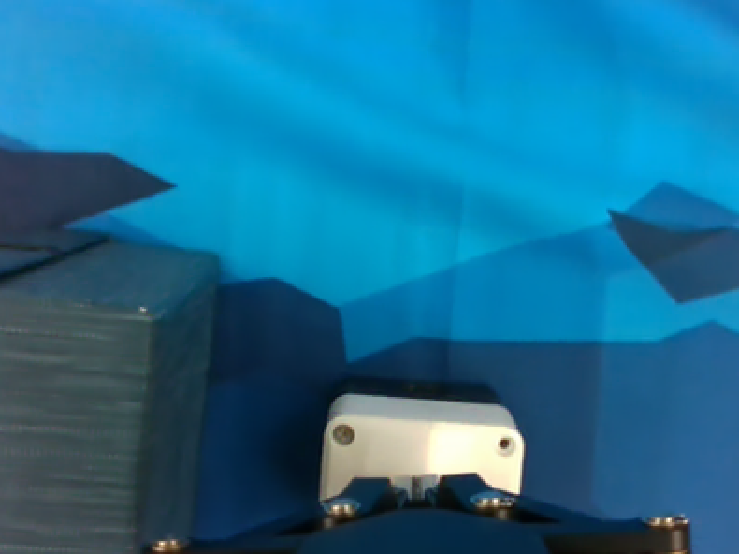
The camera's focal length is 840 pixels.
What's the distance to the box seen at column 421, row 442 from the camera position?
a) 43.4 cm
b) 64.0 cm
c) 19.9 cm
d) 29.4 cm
d
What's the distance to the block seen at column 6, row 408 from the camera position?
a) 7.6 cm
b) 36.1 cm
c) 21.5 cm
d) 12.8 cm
c
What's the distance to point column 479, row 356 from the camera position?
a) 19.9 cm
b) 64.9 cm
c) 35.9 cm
c
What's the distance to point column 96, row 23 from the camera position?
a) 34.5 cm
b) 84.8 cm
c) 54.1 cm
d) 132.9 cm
a
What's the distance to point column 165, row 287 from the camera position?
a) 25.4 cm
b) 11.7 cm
a
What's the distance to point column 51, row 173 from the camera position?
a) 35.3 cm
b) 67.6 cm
a
